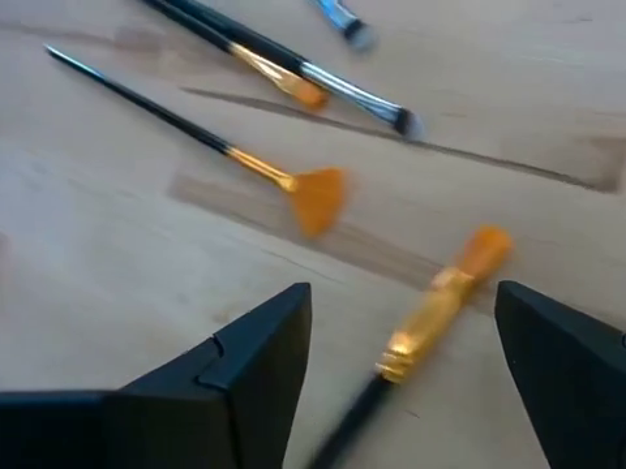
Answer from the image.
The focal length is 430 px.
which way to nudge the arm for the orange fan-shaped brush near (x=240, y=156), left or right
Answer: left
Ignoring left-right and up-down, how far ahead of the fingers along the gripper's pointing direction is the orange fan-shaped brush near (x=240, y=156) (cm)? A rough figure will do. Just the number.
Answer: 6
